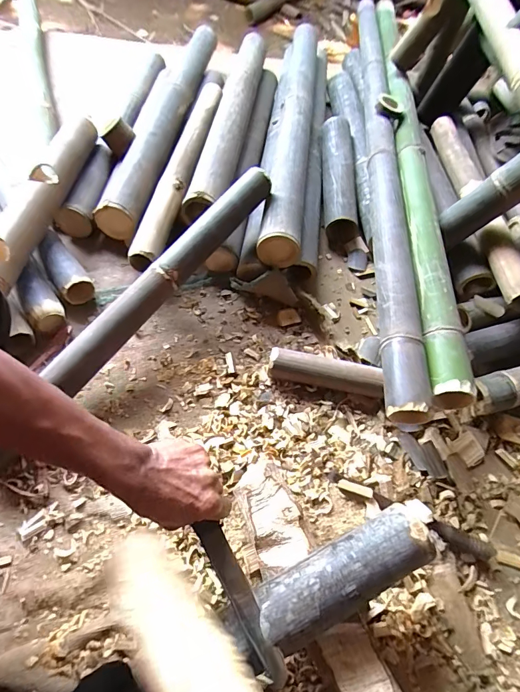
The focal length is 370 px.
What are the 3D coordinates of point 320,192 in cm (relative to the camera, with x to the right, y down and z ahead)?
(14.2, -35.9, 86.6)

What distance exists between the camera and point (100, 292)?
0.733m

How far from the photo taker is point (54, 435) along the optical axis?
0.344m

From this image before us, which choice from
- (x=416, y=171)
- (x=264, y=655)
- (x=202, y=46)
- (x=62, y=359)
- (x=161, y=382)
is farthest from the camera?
(x=202, y=46)

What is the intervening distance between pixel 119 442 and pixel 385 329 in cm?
40.2

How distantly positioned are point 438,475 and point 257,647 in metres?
0.363

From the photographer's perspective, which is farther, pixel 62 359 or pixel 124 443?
pixel 62 359

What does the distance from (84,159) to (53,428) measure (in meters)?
0.721

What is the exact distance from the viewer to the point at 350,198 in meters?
0.826

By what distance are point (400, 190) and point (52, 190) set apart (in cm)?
69.2

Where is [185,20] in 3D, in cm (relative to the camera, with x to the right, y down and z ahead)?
(-36.5, -160.6, 182.4)

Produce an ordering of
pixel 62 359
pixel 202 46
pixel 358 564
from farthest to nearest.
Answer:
pixel 202 46
pixel 62 359
pixel 358 564

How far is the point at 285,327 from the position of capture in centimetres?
72.0

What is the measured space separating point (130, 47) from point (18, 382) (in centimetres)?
158.4

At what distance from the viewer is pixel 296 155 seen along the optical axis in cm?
78.7

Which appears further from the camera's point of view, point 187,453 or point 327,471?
point 327,471

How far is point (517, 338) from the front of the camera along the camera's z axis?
0.678 metres

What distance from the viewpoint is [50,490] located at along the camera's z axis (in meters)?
0.542

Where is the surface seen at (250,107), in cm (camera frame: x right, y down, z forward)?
(-2.4, -59.7, 92.6)

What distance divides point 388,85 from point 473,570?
1.132 meters

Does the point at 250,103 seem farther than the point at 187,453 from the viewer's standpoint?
Yes

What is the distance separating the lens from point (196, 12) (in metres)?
1.771

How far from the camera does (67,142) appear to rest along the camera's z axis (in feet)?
2.616
